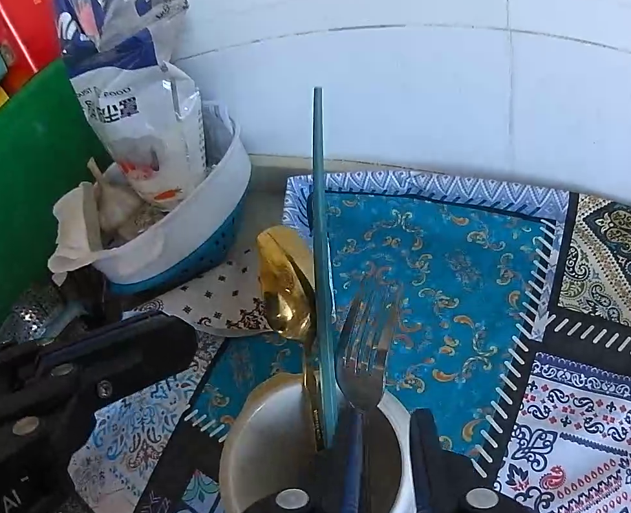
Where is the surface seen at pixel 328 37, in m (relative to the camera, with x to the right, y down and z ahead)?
(0.003, -0.163, 0.264)

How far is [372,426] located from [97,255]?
0.261 metres

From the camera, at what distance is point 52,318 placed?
34.0cm

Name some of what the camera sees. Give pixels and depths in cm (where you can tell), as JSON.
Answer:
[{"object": "white cup", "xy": [262, 414], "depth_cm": 17.3}, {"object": "teal chopstick", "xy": [320, 233]}, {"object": "gold spoon", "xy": [284, 285], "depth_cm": 15.8}, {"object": "silver fork", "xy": [365, 343], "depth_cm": 16.2}]

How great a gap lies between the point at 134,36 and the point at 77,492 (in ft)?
1.221

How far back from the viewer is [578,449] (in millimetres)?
183

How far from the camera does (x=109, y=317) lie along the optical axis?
31.1 cm

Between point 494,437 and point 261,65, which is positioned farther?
point 261,65

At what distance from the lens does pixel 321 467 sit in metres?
0.086

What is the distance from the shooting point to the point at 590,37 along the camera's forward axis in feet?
0.532

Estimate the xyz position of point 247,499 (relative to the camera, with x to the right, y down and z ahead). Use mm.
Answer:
(-34, 105, 152)

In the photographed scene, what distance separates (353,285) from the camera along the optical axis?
1.045 feet

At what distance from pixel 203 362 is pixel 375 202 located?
0.201 m

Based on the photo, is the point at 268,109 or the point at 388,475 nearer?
the point at 388,475

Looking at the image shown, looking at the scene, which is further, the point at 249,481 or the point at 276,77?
the point at 276,77

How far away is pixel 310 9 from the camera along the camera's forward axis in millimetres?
250

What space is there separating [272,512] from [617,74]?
26.3 cm

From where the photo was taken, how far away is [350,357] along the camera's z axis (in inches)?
6.29
